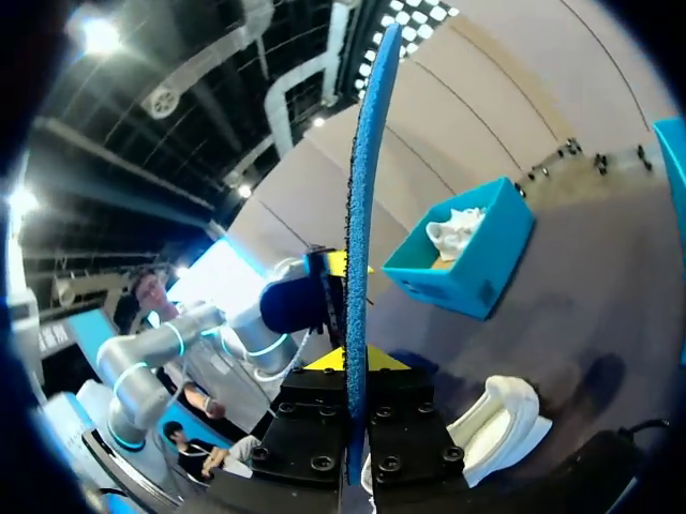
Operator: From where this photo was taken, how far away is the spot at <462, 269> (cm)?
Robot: 37.4 cm
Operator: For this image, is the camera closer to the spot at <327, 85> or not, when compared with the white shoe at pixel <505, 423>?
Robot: no
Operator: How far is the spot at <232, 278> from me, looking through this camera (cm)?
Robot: 166.9 cm
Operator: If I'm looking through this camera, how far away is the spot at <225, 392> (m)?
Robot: 0.773 m
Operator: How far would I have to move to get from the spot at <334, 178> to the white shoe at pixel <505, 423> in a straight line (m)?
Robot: 1.880 m
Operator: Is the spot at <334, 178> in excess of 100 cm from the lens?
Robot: yes
